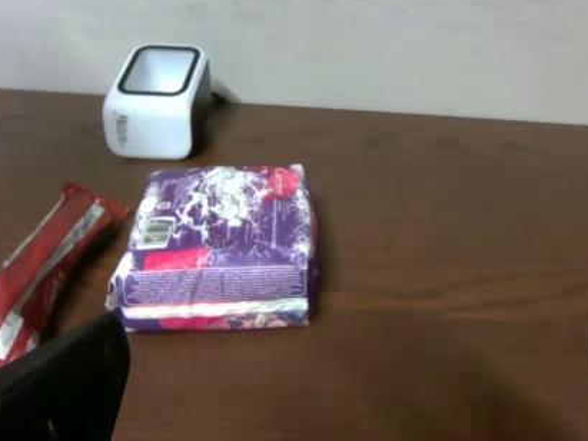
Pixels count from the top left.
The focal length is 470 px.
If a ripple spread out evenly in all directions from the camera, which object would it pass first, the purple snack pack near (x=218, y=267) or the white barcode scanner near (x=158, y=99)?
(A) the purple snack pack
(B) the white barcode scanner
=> A
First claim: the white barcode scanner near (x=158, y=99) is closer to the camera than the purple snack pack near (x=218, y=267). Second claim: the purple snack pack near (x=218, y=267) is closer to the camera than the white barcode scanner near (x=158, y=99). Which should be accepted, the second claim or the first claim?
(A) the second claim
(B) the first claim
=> A
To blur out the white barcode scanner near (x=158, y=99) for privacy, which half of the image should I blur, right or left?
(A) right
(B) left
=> B
